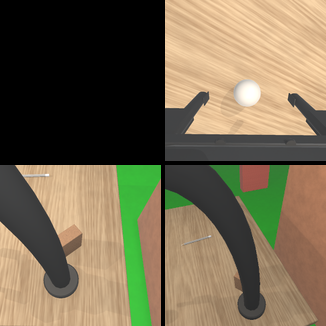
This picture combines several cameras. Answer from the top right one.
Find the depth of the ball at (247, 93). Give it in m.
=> 0.145 meters
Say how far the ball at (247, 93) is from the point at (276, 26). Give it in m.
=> 0.119 meters
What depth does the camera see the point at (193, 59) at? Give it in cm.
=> 16.4 centimeters
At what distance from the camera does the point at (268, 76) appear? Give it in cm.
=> 18.8 centimeters
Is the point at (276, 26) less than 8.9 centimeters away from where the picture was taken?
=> no
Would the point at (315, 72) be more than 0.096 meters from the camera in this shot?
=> yes
